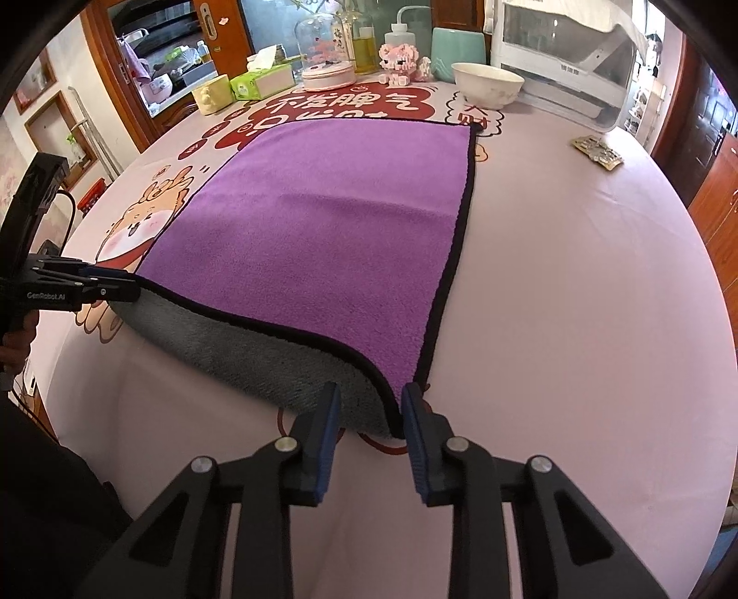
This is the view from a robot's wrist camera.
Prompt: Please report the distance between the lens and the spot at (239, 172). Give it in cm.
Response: Maybe 26.7 cm.

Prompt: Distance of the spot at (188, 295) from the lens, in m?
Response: Maybe 0.190 m.

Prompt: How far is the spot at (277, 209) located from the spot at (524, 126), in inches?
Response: Roughly 14.2 in.

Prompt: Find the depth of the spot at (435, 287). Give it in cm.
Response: 17.2 cm or so.

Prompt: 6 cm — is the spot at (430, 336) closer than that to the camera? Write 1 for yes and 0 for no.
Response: 0

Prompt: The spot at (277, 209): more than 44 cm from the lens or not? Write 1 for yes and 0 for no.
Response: 0

